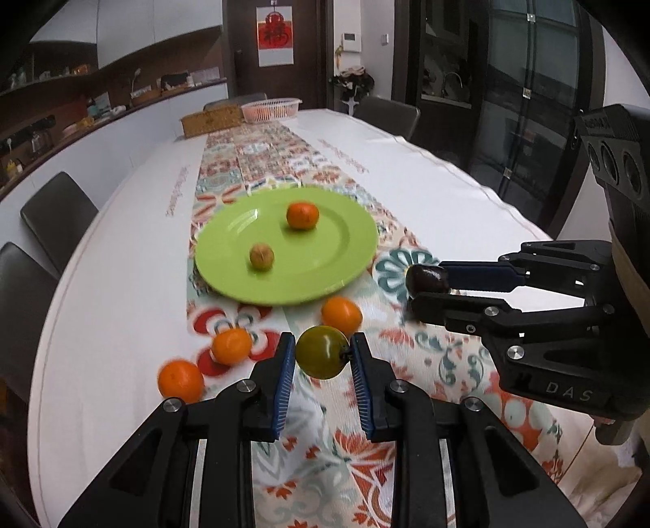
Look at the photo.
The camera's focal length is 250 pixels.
Input: Which half, bottom or top, does the wicker box located at (211, 120) occupy after the frame is given a three-quarter turn clockwise?
Output: bottom
Input: Tapping the wicker box located at (211, 120) on its right edge sends it which way, toward the centre or away from the centre of the image?
Output: away from the centre
